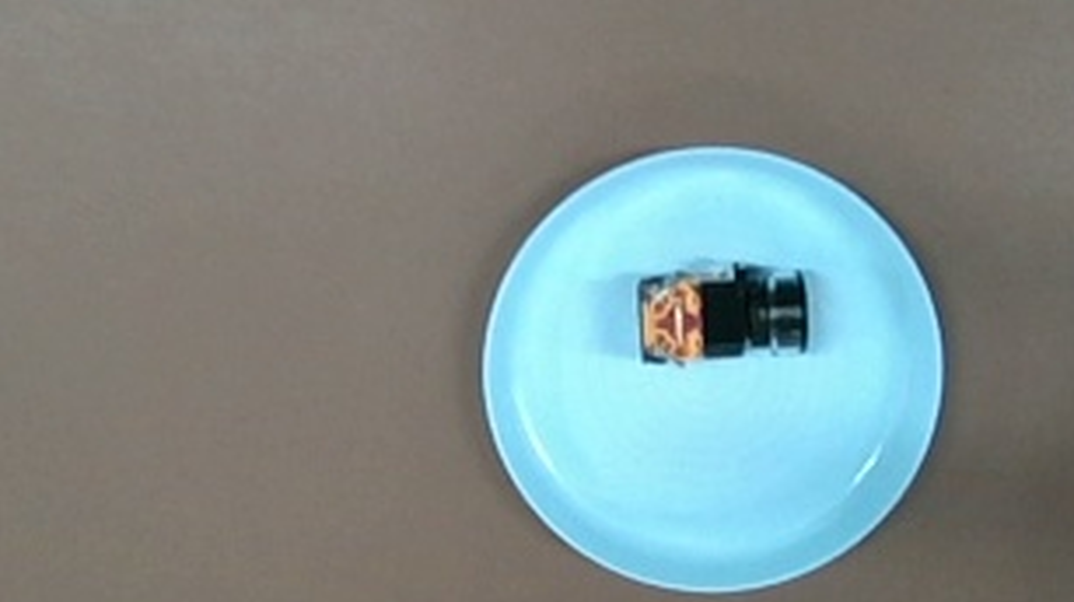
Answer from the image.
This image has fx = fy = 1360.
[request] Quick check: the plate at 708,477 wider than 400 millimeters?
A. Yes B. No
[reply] B
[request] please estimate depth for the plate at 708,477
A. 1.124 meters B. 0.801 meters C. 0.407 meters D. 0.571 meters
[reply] D
